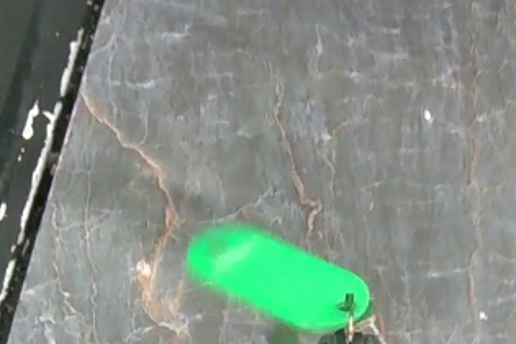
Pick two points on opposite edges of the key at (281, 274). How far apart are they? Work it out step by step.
True size ≈ 1.8 cm
Edge pixels: (262, 316), (295, 246)
Apparent size = √((295 - 262)² + (316 - 246)²) = 77 px
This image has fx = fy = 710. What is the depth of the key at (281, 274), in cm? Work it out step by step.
Distance = focal length × true size / apparent size = 710 × 1.8 / 77 = 16.6 cm
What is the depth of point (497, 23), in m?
0.39
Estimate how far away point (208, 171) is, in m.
0.31
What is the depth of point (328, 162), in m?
0.33
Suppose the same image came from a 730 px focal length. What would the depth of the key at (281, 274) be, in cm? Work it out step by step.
Distance = focal length × true size / apparent size = 730 × 1.8 / 77 = 17.1 cm
